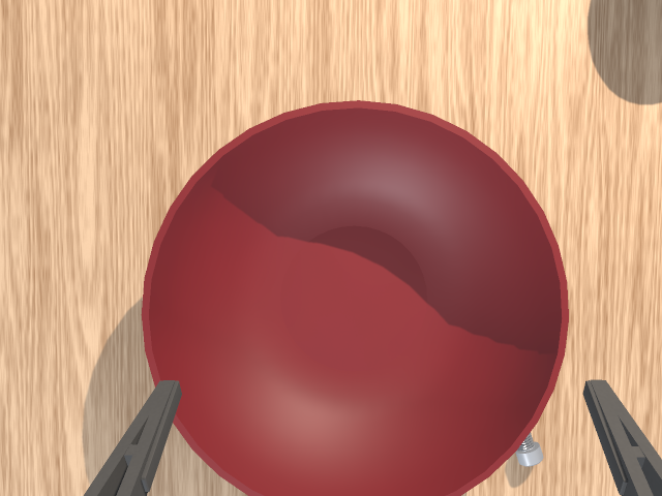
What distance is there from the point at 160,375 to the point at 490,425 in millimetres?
145

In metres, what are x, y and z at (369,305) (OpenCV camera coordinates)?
(0.019, 0.028, 0.318)

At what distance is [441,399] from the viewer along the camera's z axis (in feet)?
1.010

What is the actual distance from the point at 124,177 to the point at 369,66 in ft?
0.430

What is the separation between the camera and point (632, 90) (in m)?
0.313

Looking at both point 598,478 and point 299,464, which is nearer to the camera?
point 299,464

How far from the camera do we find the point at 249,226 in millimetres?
305

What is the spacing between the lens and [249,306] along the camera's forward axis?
1.034ft

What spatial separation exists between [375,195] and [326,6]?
9.4cm

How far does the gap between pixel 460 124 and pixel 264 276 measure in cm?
12.1

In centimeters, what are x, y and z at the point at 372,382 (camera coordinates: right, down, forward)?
(2.1, 6.7, 31.9)

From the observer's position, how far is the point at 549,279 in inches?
10.70

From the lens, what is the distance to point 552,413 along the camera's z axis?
0.324 meters

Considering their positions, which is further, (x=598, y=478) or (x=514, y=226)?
(x=598, y=478)

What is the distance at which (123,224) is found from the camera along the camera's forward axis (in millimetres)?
321

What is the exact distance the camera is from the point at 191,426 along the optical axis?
0.905 ft
